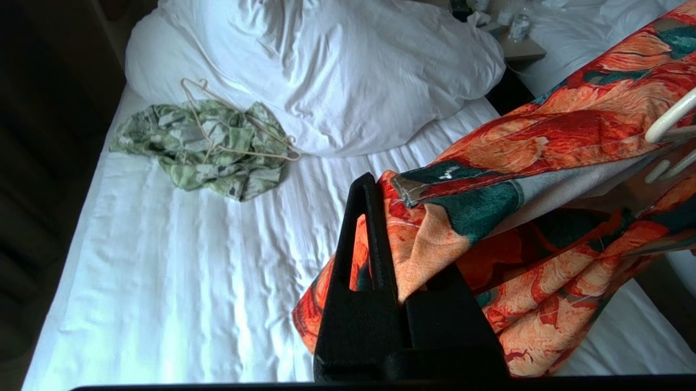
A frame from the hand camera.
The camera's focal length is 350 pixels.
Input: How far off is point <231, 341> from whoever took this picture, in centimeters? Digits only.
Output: 63.0
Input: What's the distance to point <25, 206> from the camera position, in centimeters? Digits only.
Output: 132.2
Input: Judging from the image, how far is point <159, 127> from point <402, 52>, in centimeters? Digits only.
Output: 65.9
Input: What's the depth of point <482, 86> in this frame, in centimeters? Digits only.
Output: 104.2
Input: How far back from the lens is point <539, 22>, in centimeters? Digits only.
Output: 156.7
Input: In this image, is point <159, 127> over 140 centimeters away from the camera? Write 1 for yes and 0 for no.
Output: 0
